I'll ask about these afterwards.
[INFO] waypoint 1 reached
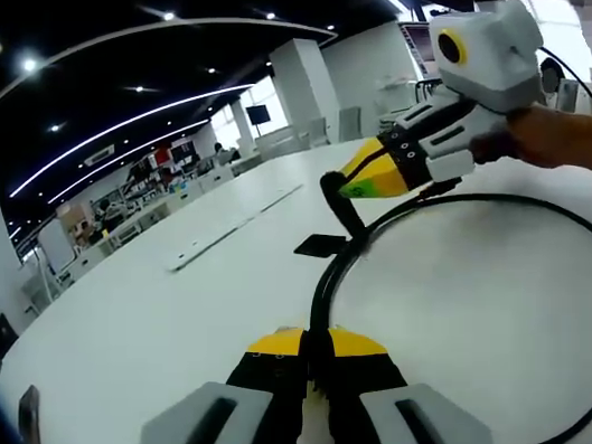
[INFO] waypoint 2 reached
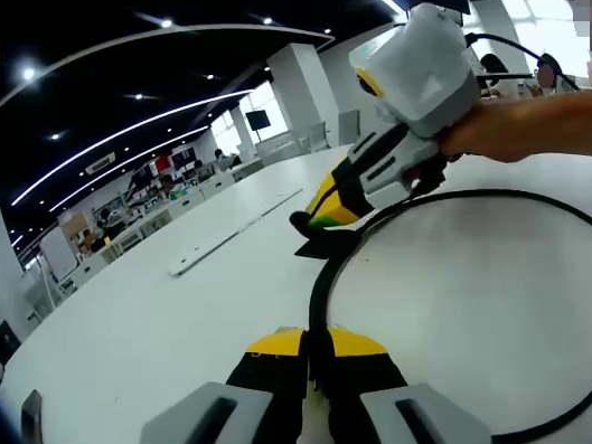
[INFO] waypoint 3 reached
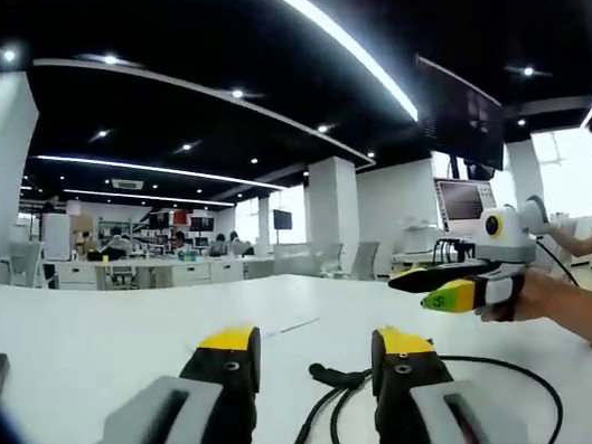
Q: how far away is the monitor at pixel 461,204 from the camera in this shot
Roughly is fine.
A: ~75 cm.
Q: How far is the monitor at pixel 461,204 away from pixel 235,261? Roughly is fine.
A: ~217 cm.
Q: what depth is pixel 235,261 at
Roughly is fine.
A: ~243 cm.
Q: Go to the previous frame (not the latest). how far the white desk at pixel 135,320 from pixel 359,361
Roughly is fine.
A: ~28 cm.
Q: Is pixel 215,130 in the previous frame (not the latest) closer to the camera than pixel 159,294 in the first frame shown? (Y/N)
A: N.
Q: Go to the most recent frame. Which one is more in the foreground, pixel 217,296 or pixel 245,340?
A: Pixel 245,340.
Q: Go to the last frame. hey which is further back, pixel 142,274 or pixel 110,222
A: Pixel 110,222.
